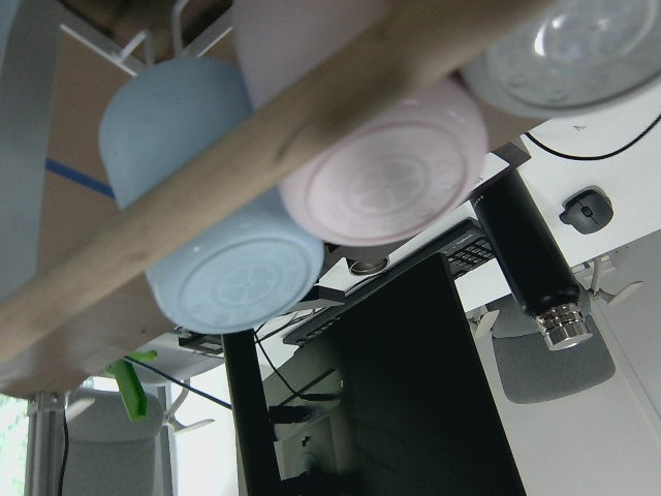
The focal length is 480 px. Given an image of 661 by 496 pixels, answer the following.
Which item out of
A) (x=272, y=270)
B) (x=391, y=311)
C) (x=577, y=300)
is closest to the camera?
(x=272, y=270)

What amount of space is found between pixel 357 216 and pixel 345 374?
435 mm

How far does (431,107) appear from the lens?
0.356 feet

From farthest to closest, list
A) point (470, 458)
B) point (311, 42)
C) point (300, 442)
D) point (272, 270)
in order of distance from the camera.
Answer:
1. point (300, 442)
2. point (470, 458)
3. point (272, 270)
4. point (311, 42)

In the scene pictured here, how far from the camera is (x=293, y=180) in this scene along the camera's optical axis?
0.120m

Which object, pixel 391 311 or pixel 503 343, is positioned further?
pixel 503 343

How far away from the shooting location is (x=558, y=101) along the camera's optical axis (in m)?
0.113

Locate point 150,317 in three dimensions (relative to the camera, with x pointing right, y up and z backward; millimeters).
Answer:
(-195, -77, -514)

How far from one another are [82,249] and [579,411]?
90.14 inches

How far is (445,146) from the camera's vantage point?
0.118 metres

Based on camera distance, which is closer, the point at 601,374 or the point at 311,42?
the point at 311,42

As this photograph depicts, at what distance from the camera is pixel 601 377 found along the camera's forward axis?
1775mm

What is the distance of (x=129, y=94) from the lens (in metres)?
0.175

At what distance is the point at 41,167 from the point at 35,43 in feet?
0.210

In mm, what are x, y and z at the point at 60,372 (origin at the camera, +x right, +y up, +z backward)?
(-329, -153, -578)

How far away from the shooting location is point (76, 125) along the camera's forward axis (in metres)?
0.282

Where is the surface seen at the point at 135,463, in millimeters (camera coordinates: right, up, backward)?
(-739, -819, -1799)

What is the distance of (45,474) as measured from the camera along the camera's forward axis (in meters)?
0.565

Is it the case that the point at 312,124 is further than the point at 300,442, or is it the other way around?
the point at 300,442

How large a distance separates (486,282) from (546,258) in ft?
1.355

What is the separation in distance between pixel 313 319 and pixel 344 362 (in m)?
0.337

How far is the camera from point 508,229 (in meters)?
0.575

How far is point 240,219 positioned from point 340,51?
0.228 feet
